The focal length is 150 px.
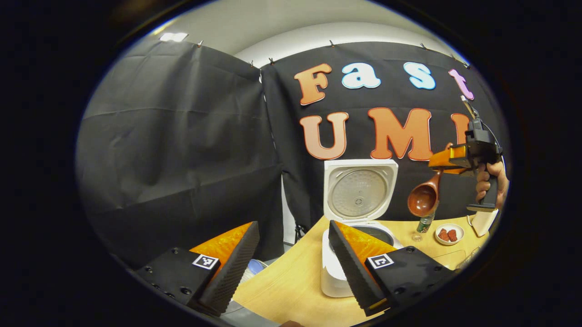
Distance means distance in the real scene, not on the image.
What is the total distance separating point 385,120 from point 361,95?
22.3 cm

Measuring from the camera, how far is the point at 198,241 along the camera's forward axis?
480 mm

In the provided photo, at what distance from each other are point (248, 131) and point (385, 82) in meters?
0.922

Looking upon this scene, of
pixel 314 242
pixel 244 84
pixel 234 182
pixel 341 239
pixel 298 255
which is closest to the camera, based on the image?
pixel 341 239

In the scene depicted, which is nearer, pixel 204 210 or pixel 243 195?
pixel 204 210

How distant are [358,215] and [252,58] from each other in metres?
1.701

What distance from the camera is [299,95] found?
947 millimetres

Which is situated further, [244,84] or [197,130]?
[244,84]

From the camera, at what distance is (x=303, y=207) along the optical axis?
1153 millimetres

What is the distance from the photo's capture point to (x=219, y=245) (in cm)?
9.0

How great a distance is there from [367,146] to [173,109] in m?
1.007

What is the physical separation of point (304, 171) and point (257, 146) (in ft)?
1.384

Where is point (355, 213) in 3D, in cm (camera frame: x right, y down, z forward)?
(23.8, 20.1, 47.0)

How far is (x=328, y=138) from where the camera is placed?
34.79 inches

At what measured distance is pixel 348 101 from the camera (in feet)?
2.438

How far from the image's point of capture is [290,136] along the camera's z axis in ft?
3.533

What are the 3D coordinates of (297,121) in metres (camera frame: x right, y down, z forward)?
(0.048, -0.367, 1.010)

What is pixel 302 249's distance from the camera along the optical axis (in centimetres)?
56.0

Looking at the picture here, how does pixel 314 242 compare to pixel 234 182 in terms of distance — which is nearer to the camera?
pixel 314 242

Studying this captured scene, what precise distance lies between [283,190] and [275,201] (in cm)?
14.0

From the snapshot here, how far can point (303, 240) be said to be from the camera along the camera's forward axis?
63.2cm

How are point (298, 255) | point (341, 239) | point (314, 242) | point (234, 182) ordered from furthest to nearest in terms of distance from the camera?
point (234, 182) > point (314, 242) > point (298, 255) > point (341, 239)

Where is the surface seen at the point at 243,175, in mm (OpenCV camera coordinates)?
(-271, 65, 797)
